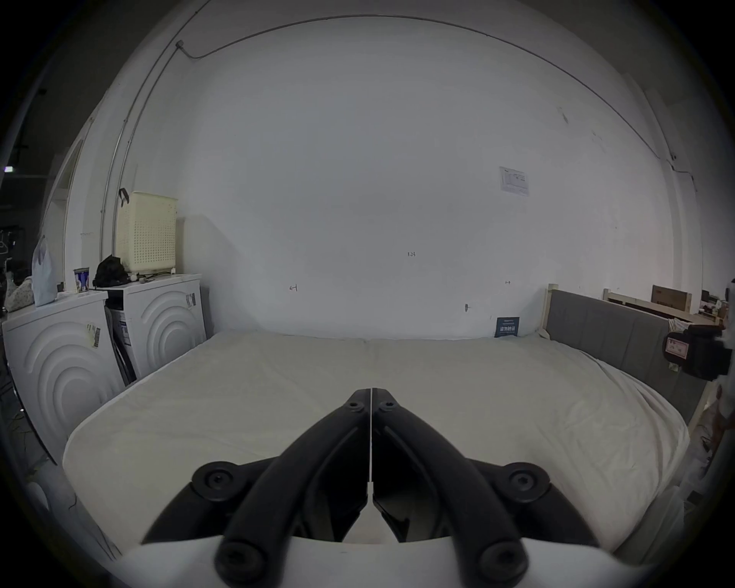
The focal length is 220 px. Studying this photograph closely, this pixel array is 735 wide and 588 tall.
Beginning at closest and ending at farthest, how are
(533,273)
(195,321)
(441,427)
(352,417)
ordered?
1. (352,417)
2. (441,427)
3. (195,321)
4. (533,273)

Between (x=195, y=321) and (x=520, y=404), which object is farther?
(x=195, y=321)

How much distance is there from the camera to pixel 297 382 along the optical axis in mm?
671

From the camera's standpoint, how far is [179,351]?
85.5 centimetres

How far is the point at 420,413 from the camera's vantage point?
21.42 inches

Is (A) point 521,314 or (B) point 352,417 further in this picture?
(A) point 521,314

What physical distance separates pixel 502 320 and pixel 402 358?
2.397ft

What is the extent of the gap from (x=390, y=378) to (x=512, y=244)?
1.049 metres

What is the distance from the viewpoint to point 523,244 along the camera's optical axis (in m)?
1.103

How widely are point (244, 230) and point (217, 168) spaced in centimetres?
53.2

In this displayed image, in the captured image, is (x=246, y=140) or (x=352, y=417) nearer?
(x=352, y=417)

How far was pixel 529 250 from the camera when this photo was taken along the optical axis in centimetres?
110.7

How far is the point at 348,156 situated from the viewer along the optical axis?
105.1 centimetres

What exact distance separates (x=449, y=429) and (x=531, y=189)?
1444mm

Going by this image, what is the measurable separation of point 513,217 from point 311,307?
1.319 meters

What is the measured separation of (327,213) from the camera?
110.6 centimetres

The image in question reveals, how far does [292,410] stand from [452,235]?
1.098 m

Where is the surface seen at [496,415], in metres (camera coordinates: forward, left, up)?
(0.496, -0.369, -0.348)

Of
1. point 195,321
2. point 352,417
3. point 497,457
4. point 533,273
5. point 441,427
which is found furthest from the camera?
point 533,273

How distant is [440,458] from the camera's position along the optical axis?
0.054 m

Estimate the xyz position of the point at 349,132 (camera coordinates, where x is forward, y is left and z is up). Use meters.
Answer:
(1.023, 0.104, 0.925)

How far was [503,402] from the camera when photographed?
0.550 meters

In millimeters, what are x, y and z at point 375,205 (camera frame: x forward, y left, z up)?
(1095, -39, 473)
